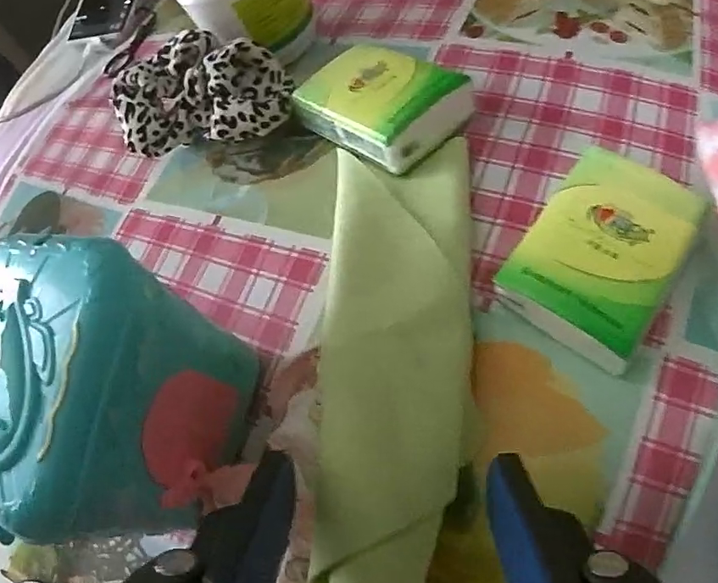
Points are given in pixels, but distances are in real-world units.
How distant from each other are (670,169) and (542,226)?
0.071 m

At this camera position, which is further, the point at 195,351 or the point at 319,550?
the point at 195,351

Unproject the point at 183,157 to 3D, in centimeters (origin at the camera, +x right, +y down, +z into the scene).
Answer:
(-9.1, -7.0, 25.4)

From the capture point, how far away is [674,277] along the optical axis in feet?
0.442

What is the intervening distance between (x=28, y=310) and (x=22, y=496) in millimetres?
47

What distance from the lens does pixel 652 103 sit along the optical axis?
0.185 meters

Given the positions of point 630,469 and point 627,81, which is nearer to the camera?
point 630,469

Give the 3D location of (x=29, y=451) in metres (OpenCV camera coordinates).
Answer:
(-0.078, 0.036, 0.100)

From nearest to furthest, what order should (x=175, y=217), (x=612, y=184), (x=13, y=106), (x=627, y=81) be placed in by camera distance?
(x=612, y=184) < (x=627, y=81) < (x=175, y=217) < (x=13, y=106)

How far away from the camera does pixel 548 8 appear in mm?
223

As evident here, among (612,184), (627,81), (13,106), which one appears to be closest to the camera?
(612,184)

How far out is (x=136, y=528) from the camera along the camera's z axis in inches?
5.12

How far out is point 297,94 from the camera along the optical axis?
214mm

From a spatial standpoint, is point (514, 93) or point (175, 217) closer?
point (514, 93)

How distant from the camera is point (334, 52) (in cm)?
25.4

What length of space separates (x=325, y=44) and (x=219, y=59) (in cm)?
7.2

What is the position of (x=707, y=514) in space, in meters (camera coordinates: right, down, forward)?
(0.102, 0.064, 0.117)

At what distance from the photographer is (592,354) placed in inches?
5.74

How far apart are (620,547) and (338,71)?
0.208 metres

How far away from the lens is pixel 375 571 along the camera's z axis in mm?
110

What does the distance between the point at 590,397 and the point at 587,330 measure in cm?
2.6

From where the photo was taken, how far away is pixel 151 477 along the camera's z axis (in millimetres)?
129

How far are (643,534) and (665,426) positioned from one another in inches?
1.33
